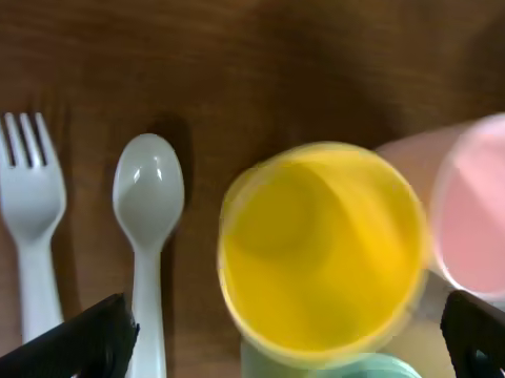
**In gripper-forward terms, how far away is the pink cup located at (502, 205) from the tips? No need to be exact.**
3 inches in the pointing direction.

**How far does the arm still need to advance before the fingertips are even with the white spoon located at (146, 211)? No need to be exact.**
Approx. 3 inches.

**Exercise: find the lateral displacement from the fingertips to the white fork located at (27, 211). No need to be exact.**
Probably 5 inches left.

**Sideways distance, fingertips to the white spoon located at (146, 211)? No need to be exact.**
It comes to 3 inches left.

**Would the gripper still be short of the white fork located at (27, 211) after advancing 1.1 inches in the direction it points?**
Yes

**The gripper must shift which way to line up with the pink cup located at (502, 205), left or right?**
Right, no doubt.

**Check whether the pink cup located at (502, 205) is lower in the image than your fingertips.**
No.

